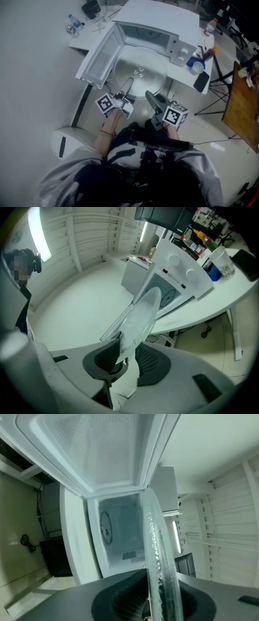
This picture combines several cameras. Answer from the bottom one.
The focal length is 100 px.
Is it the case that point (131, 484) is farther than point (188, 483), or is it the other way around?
point (188, 483)

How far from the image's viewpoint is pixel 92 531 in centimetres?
36.5

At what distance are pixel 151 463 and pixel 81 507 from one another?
0.297 metres

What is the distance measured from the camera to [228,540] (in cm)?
132.1

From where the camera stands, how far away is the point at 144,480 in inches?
11.26

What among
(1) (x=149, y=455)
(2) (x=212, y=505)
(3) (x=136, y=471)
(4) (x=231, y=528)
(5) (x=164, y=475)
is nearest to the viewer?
(1) (x=149, y=455)

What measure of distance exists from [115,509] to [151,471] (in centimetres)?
40.8

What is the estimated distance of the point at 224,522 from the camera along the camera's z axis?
4.655ft

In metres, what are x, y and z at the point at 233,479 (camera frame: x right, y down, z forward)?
(1.849, -0.785, 1.065)

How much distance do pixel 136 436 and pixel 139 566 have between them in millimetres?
407

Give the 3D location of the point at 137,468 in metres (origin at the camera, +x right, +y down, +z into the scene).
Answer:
(0.018, -0.127, 0.239)

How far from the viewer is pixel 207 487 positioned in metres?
1.594

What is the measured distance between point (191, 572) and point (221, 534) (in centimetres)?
137.3

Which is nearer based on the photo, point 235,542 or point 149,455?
point 149,455

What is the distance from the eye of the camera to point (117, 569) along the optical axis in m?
0.359

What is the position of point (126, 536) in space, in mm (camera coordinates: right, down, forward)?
(-22, 118, 607)

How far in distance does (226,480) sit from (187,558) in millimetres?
1739

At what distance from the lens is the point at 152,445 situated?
0.495 feet

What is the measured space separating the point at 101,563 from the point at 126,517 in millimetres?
327

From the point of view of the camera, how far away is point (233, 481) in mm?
1099

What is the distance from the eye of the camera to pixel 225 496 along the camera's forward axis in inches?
52.69

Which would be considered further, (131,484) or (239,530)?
(239,530)

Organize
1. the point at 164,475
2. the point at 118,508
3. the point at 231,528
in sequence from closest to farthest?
the point at 118,508, the point at 164,475, the point at 231,528
